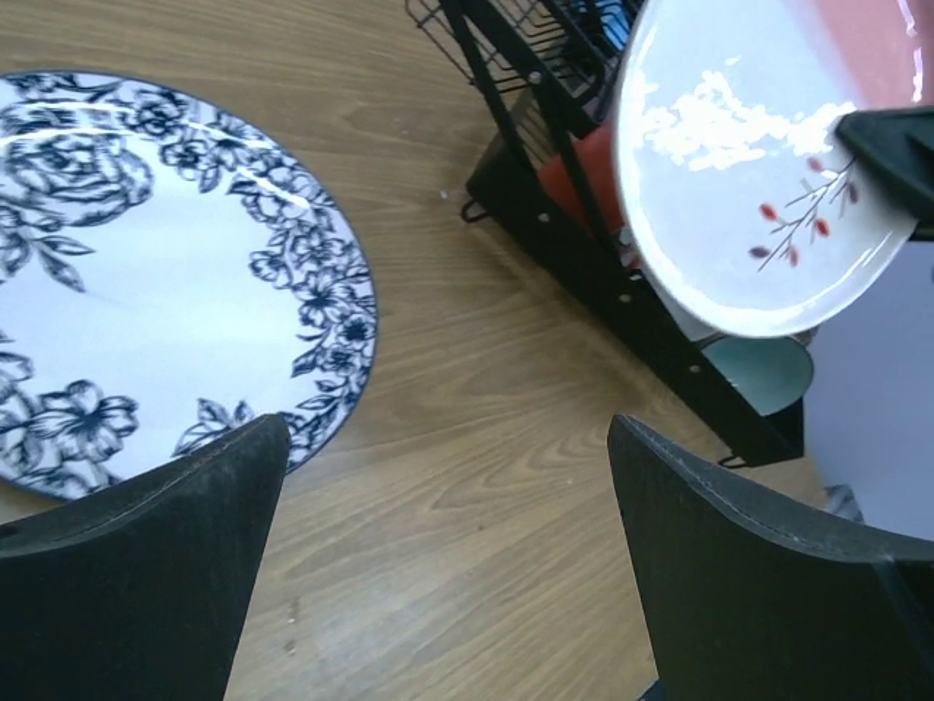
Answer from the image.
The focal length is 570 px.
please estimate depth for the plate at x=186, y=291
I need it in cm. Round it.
Looks like 28cm.
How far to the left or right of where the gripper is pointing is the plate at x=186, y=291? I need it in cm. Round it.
That's 13cm left.
